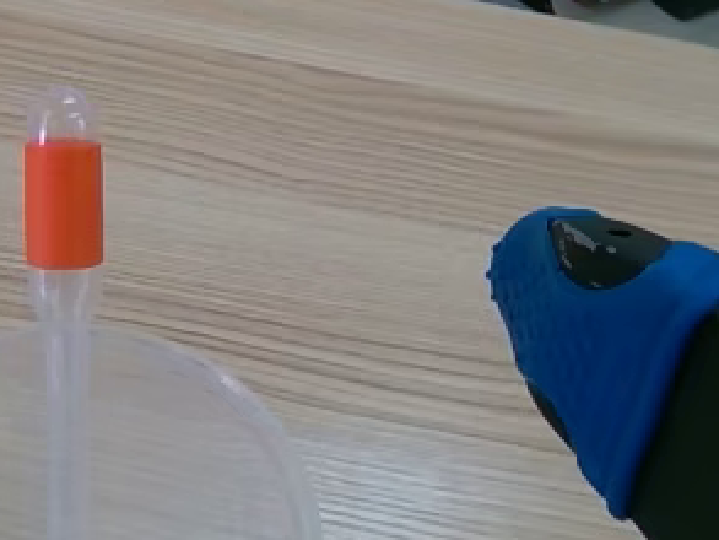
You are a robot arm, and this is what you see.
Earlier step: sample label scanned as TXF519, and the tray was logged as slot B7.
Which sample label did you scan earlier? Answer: The sample label I scanned was TXF519.
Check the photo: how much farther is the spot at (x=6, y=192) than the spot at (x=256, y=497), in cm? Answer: 13.9 centimeters
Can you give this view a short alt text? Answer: A clear dropper with an orange band stands out against a wood-grain surface, with a blue-covered gripper finger at the right.
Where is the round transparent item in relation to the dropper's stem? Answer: The round transparent item is at the lower left, overlapping the dropper's stem in view.
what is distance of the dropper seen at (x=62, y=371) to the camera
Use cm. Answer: 15.9 centimeters
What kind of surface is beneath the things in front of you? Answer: A light wood-grain surface
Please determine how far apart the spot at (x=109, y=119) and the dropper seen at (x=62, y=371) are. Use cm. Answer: 19.9 centimeters
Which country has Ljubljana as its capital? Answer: Slovenia
